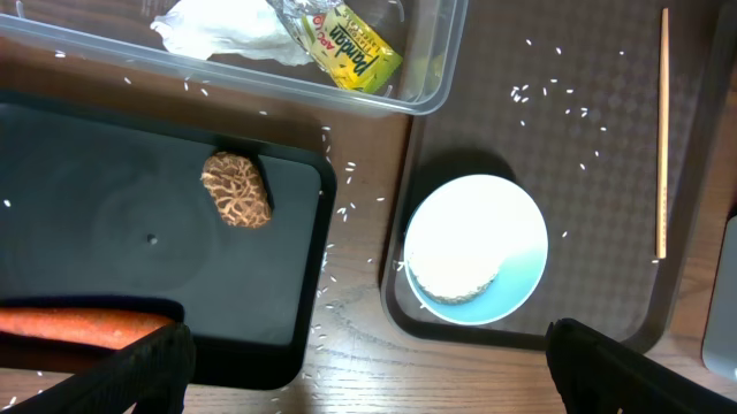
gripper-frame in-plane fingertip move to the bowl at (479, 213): 9.3 cm right / 7.4 cm down.
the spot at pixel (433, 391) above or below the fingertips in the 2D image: Below.
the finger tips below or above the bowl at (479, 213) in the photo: Below.
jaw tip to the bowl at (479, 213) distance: 24.6 cm.
